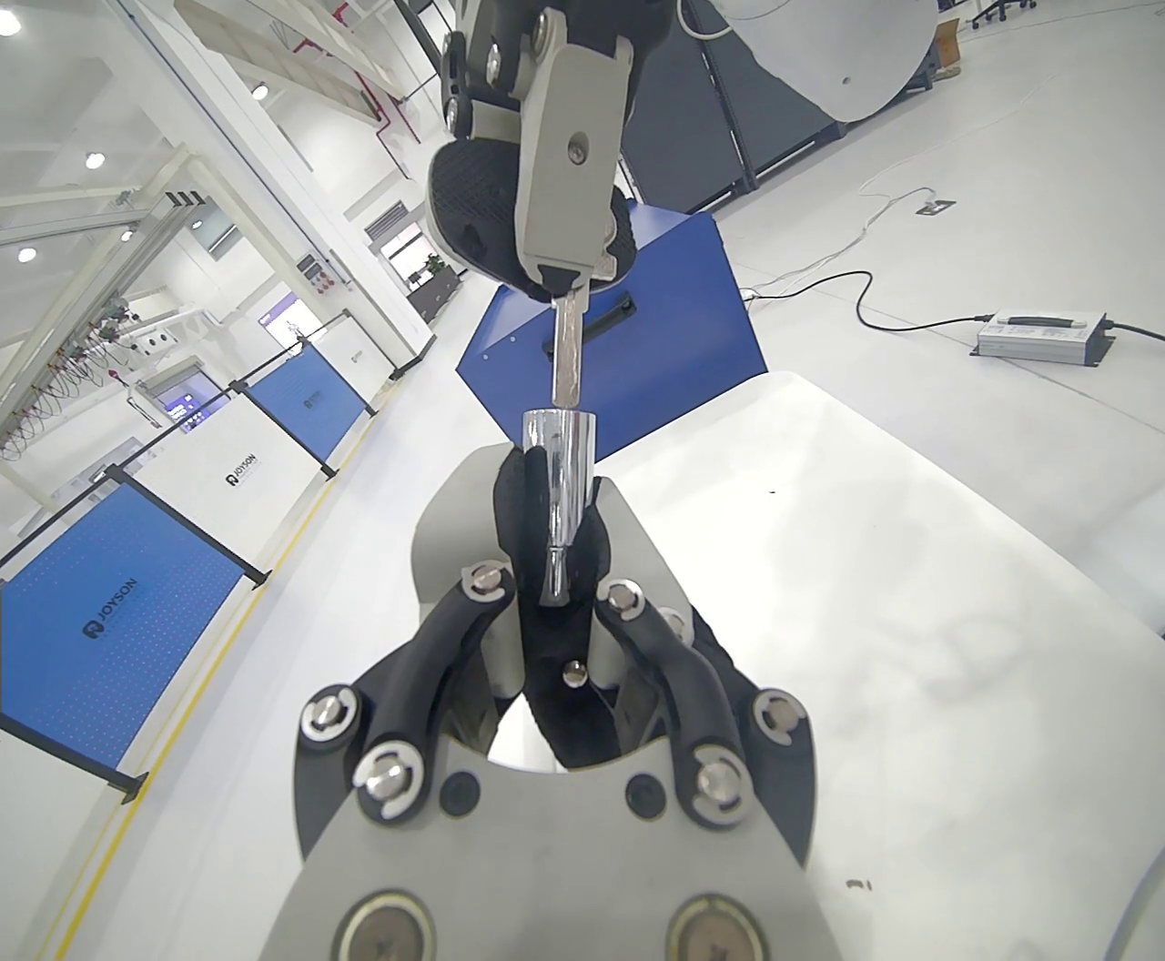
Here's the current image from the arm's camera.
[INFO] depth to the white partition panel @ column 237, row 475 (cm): 337
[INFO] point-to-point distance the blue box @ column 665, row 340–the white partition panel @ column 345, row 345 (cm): 581
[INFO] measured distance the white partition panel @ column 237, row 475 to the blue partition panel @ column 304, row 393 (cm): 137
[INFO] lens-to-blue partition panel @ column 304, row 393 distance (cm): 443
